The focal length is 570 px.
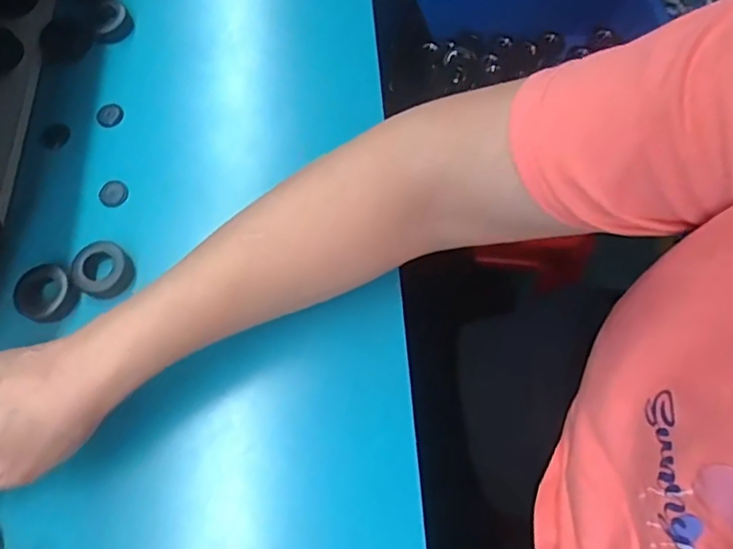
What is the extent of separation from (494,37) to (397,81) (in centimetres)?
19.0

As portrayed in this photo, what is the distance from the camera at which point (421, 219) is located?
31.1 cm

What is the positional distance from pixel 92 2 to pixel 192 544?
1.494ft

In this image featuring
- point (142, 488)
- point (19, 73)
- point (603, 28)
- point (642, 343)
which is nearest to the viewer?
point (642, 343)

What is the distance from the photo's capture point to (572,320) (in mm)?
491

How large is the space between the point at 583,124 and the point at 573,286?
0.825 feet

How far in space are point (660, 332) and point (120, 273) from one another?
321mm

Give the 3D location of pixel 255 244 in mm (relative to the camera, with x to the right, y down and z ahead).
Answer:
(-58, -16, 294)

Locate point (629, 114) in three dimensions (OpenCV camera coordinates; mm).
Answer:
(105, -65, 234)

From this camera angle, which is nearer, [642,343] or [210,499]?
[642,343]

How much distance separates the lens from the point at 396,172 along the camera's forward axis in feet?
0.981

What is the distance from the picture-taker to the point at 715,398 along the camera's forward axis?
0.265 m

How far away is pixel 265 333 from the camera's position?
36.1 cm

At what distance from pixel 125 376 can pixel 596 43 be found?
82.6 centimetres

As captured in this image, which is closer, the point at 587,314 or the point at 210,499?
the point at 210,499

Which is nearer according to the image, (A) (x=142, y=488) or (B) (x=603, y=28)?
(A) (x=142, y=488)

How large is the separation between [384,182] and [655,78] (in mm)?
130

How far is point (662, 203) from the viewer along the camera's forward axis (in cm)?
25.0

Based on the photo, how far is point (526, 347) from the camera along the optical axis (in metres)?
0.509

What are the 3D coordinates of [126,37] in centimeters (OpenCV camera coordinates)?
(-21.7, -21.5, 48.4)

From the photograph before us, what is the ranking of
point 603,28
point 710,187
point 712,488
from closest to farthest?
point 710,187, point 712,488, point 603,28

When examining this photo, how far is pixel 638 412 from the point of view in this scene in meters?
0.325

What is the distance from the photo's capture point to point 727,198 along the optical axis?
240mm
